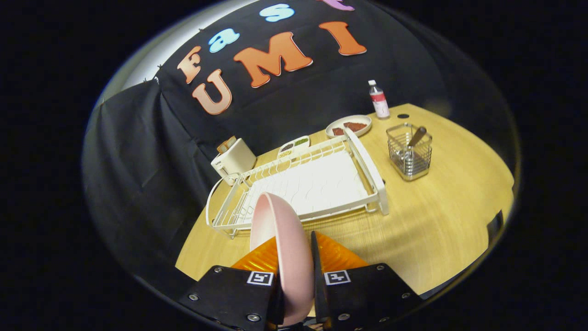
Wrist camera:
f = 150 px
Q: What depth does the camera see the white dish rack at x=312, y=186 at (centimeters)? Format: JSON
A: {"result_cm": 38.9}
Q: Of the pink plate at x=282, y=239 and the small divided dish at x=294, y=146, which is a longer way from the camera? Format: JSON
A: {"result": "small divided dish"}
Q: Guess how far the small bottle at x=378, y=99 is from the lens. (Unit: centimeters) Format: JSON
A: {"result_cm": 45.6}
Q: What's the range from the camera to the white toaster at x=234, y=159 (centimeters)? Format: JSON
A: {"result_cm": 58.4}
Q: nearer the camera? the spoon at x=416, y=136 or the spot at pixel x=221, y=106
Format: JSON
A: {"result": "spoon at x=416, y=136"}
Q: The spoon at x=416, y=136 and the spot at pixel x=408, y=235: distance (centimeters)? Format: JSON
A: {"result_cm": 17.5}
